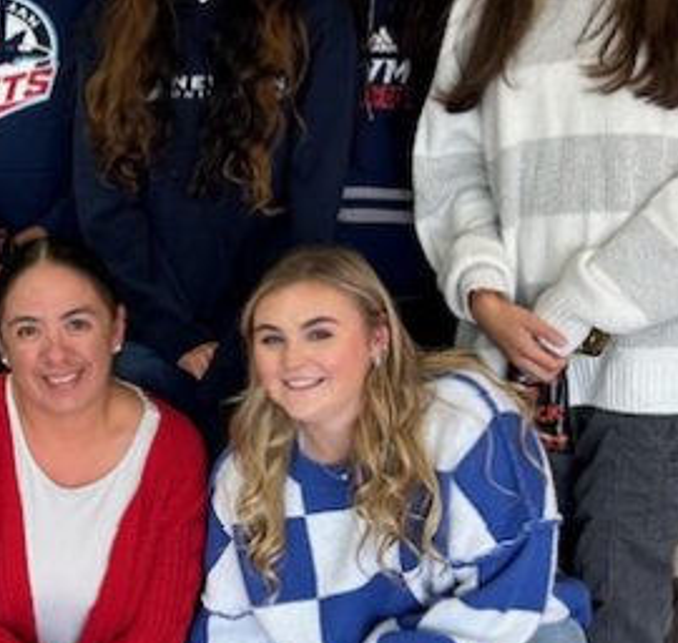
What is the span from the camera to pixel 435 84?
6.53 feet

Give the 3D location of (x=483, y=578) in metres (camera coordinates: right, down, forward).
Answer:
(0.18, 0.32, 1.79)

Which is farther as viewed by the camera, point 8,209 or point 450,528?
point 8,209

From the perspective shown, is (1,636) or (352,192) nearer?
(1,636)

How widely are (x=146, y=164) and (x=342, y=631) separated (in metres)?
0.71

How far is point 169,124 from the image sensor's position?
6.56 feet

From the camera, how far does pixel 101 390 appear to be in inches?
73.2

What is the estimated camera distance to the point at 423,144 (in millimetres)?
1991

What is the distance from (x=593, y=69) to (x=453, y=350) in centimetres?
41

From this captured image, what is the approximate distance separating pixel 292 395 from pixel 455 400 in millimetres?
217

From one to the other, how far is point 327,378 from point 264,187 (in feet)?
1.20

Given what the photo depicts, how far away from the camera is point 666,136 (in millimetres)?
1874

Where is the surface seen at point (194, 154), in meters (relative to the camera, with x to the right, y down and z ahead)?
(-0.21, -0.24, 2.01)

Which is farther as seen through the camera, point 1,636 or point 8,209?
point 8,209

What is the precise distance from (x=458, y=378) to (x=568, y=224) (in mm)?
259

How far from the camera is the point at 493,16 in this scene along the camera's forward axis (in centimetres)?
191

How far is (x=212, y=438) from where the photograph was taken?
7.00 ft

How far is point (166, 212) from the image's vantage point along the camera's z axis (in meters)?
2.04

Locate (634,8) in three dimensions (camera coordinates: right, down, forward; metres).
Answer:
(0.37, -0.40, 1.85)

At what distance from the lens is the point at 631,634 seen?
2.01m

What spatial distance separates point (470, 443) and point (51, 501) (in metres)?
0.56
